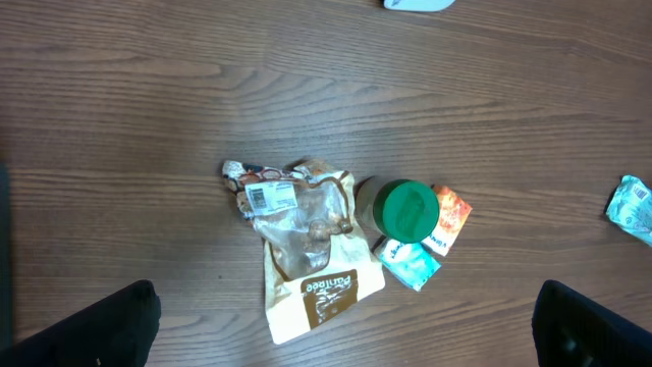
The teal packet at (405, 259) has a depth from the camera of 16.0 in.
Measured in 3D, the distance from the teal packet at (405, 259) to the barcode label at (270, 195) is 7.3 in.
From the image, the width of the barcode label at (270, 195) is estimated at 1.9 in.
